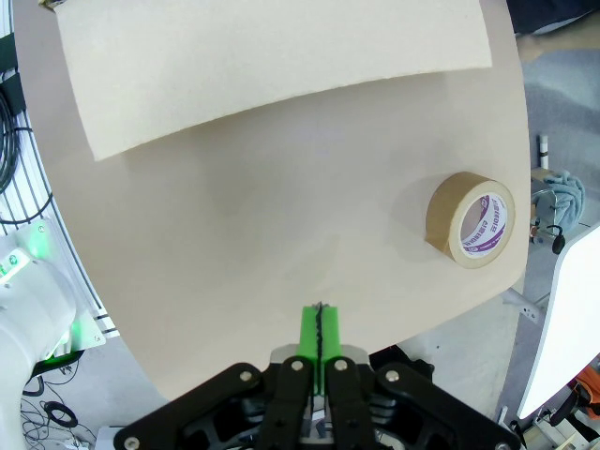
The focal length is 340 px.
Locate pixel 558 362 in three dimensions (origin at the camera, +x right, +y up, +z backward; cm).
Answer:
(72.1, -35.9, -68.2)

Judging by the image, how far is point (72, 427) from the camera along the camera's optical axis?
4.543ft

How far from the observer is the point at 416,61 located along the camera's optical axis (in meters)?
0.23

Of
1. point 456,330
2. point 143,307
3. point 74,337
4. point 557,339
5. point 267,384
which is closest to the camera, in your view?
point 267,384

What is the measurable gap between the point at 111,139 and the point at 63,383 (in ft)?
5.71

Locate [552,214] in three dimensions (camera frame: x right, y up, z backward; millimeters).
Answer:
(1049, 81, -1108)

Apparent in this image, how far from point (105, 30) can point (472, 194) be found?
379 millimetres

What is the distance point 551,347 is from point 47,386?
2127 millimetres

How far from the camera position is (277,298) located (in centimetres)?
38.5

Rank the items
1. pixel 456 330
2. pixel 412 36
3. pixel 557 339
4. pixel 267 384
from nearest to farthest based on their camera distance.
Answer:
pixel 267 384 → pixel 412 36 → pixel 557 339 → pixel 456 330

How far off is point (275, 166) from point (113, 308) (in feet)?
0.82

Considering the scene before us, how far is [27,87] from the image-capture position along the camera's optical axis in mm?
240

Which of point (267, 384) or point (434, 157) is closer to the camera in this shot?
point (267, 384)

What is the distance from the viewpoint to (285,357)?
0.12 metres

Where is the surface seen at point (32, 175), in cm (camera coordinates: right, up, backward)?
(-41.4, 9.0, -39.4)

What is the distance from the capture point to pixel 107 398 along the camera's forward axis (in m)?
1.36

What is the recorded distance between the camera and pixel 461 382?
199.8cm

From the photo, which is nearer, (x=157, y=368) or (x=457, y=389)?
(x=157, y=368)

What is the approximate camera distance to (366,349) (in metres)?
0.44

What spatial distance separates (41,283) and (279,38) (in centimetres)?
47.9

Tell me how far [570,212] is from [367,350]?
147.3 centimetres

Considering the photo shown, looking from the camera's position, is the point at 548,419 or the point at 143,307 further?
the point at 548,419

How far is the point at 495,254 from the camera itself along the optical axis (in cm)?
37.8
